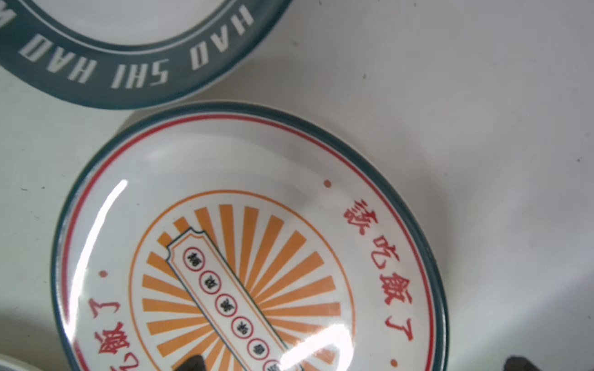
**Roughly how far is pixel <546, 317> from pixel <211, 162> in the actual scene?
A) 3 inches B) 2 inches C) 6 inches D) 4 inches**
C

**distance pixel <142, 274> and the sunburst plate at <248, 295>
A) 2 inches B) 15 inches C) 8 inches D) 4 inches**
A

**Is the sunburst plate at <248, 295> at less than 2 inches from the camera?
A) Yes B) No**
B

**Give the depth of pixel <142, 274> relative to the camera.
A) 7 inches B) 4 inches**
A

